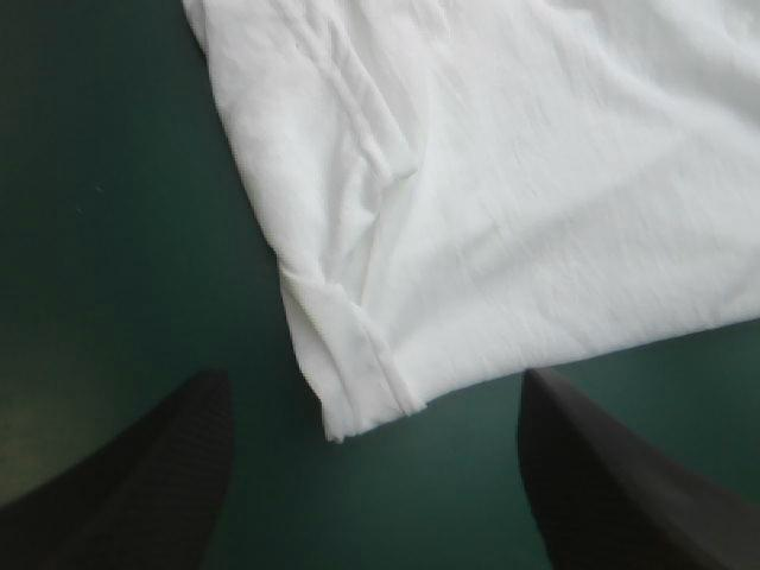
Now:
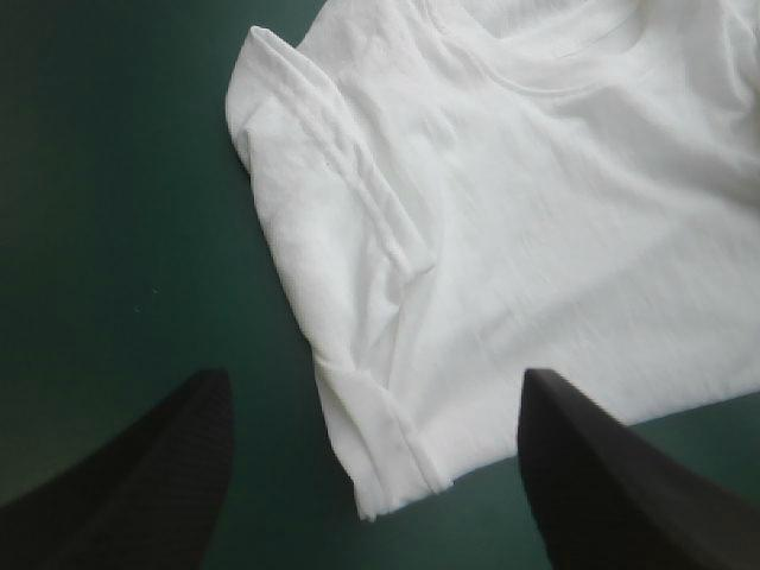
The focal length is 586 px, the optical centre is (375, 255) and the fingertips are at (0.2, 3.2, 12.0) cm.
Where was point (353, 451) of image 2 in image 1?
[321, 370]
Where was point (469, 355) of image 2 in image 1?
[450, 272]
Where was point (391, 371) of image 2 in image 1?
[364, 285]
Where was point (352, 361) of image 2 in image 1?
[321, 273]
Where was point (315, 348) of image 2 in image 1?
[280, 257]
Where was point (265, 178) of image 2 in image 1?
[224, 59]
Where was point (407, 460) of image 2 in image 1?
[379, 381]
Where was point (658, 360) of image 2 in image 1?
[649, 284]
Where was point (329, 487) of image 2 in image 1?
[295, 406]
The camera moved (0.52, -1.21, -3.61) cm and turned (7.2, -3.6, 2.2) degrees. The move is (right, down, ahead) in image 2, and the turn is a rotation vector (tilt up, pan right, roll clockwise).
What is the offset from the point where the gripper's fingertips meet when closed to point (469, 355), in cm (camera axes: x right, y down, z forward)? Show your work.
In image 1: (450, 272)
Lens distortion: small
Corrected for the turn = (450, 272) rotated by (-7.2, 3.6, -2.2) degrees = (491, 343)
Disparity in x = 491 - 469 = 22 px
Pixels from centre = 491 - 375 = 116 px
Depth = (focal length * move right - pixels from centre * move ahead) / disparity = (586 * 0.52 - 116 * (-3.61)) / 22 = (304.72 - (-418.76)) / 22 = 723.48 / 22 = 32.9 cm
Right of the camera = (x - centre x) * depth / focal length = (469 - 375) * 32.9 / 586 = 5.3 cm
Down from the camera = (y - centre y) * depth / focal length = (355 - 255) * 32.9 / 586 = 5.6 cm
Offset = (right, down, depth) - fingertips = (5.3, 5.6, 32.9) - (0.2, 3.2, 12.0) = (5.1, 2.4, 20.9) cm
Between the fingers? no
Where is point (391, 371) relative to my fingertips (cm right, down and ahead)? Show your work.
In image 1: (364, 285)
Lens distortion: small
Corrected for the turn = (364, 285) rotated by (-7.2, 3.6, -2.2) degrees = (404, 359)
Disparity in x = 404 - 391 = 13 px
Pixels from centre = 404 - 375 = 29 px
Depth = (focal length * move right - pixels from centre * move ahead) / disparity = (586 * 0.52 - 29 * (-3.61)) / 13 = (304.72 - (-104.69)) / 13 = 409.41 / 13 = 31.5 cm
Right of the camera = (x - centre x) * depth / focal length = (391 - 375) * 31.5 / 586 = 0.9 cm
Down from the camera = (y - centre y) * depth / focal length = (371 - 255) * 31.5 / 586 = 6.2 cm
Offset = (right, down, depth) - fingertips = (0.9, 6.2, 31.5) - (0.2, 3.2, 12.0) = (0.7, 3.0, 19.5) cm
Between the fingers? no
